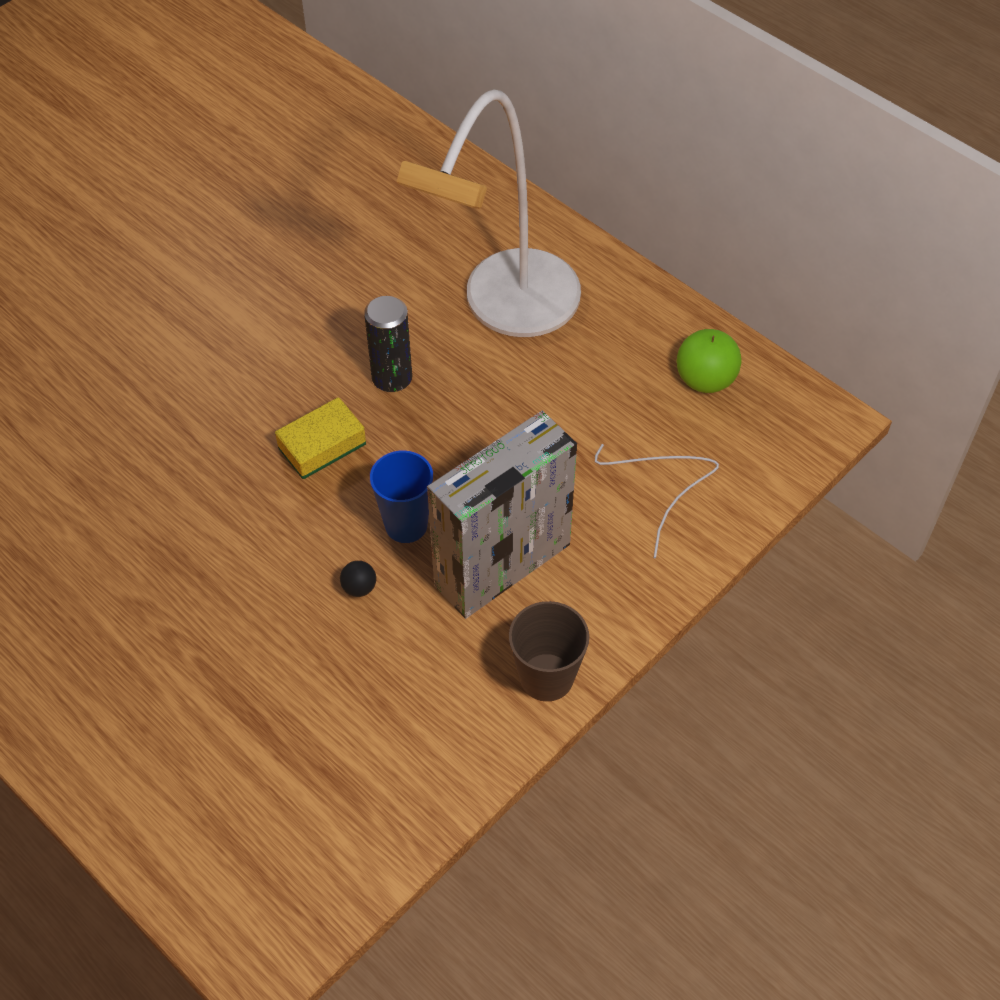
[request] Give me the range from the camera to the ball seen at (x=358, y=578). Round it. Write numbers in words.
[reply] Six feet
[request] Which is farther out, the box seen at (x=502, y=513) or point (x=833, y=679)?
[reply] Point (x=833, y=679)
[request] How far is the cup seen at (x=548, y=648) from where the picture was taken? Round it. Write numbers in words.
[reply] Six feet
